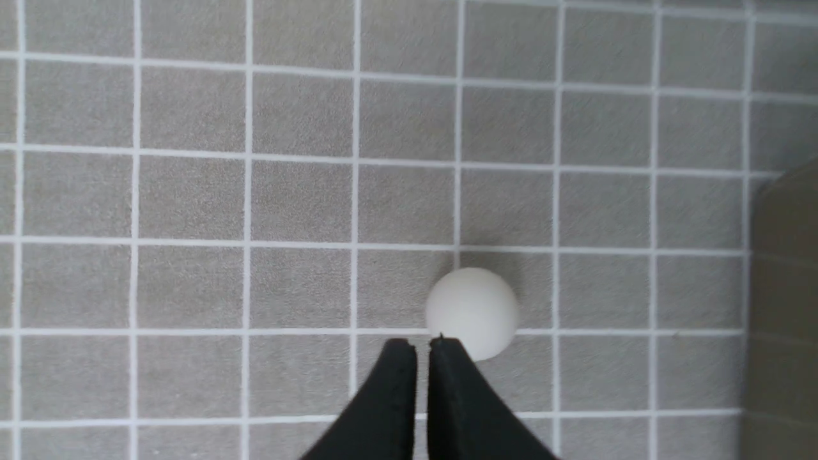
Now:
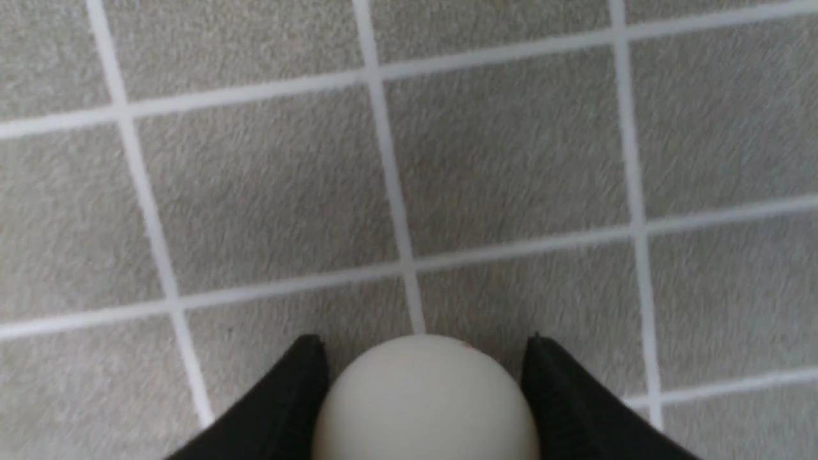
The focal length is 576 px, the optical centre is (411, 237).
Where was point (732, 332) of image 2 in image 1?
[590, 303]
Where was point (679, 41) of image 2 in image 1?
[578, 175]
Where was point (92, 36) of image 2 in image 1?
[350, 131]
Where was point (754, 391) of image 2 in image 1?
[599, 333]
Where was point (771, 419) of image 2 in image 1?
[605, 348]
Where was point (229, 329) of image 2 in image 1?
[374, 262]
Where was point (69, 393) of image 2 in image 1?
[297, 278]
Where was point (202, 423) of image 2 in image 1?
[352, 303]
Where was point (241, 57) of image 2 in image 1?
[406, 150]
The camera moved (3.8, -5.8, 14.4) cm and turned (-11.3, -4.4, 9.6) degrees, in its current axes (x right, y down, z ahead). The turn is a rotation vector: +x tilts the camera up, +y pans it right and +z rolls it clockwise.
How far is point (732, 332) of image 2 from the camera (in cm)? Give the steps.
Match in image 1: (590, 303)
Lens distortion: small
With the camera's turn undone = (590, 303) rotated by (11.3, 4.4, -9.6) degrees = (639, 154)
Shift in y = 154 - 332 = -178 px
Pixels from centre = 154 - 237 = -83 px
Depth = (focal length × move down - pixels from centre × move ahead) / shift = (576 × (-5.8) - (-83) × 14.4) / (-178) = (-3340.8 - (-1195.2)) / (-178) = -2145.6 / (-178) = 12.1 cm
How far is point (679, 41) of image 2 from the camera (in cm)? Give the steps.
Match in image 1: (578, 175)
Lens distortion: small
With the camera's turn undone = (578, 175) rotated by (11.3, 4.4, -9.6) degrees = (613, 20)
Shift in x = 613 - 679 = -66 px
Pixels from centre = 613 - 411 = 202 px
Depth = (focal length × move right - pixels from centre × move ahead) / shift = (576 × 3.8 - 202 × 14.4) / (-66) = (2188.8 - 2908.8) / (-66) = -720 / (-66) = 10.9 cm
